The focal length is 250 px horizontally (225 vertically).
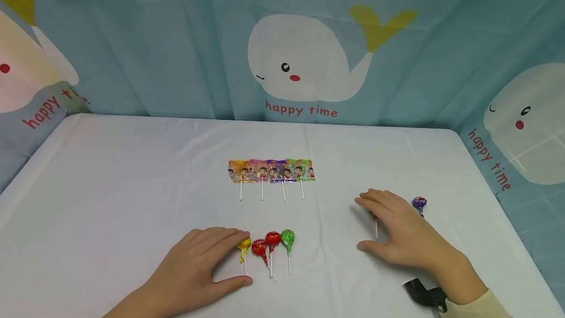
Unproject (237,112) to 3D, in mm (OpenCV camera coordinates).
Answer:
(-112, -130, 640)

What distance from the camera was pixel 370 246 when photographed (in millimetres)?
426

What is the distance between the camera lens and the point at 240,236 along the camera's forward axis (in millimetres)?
425

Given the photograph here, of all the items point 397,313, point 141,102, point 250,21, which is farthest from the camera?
point 141,102

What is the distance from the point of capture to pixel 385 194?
0.467 metres

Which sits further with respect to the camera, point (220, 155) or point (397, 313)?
point (220, 155)

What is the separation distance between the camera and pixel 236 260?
1.413ft

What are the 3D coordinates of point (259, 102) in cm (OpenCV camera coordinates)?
(-5.7, -15.6, 62.0)

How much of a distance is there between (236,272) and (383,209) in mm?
278

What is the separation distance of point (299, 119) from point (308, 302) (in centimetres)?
44.3

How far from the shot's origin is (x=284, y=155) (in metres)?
0.583

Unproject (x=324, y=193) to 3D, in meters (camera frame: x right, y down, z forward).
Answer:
(0.090, 0.081, 0.527)

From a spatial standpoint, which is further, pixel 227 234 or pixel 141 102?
pixel 141 102

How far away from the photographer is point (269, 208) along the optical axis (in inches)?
19.61

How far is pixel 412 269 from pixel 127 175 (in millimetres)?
577

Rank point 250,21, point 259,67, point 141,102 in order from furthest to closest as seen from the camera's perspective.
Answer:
point 141,102 → point 259,67 → point 250,21

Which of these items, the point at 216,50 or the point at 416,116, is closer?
the point at 216,50

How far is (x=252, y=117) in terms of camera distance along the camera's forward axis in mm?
660

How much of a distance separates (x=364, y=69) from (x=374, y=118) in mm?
188

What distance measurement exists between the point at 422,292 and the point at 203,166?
1.575 feet

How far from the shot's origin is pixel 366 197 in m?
0.468

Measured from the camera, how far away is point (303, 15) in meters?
0.431

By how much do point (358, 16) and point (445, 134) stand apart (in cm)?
44.6
